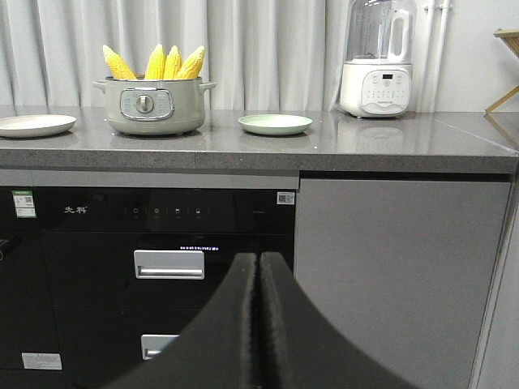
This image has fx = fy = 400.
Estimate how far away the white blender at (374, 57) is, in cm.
130.0
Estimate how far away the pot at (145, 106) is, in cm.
95.3
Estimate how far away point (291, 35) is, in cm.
138.9
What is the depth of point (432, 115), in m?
1.359
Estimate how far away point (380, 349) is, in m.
1.022
